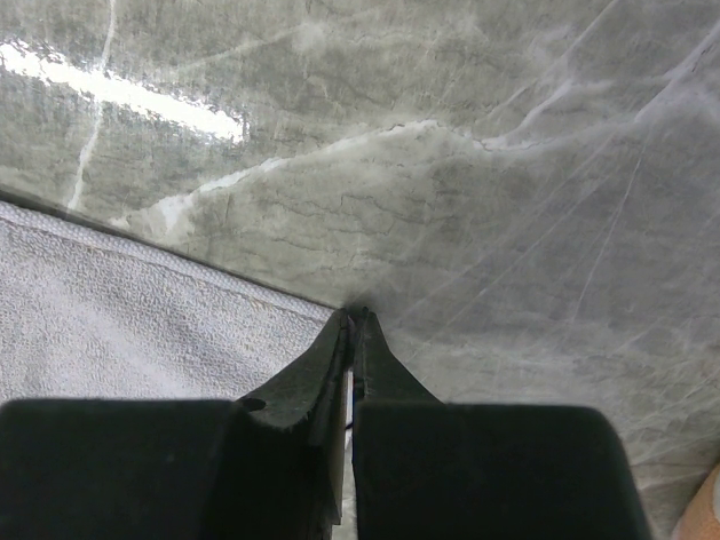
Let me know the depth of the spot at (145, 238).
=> 14.0cm.
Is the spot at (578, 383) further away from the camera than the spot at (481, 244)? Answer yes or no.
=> Yes.
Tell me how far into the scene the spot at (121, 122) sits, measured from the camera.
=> 11.9cm.
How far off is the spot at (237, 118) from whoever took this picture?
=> 11.6cm.
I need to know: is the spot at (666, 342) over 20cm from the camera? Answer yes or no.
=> No.
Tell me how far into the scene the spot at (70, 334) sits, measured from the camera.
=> 16.2cm.
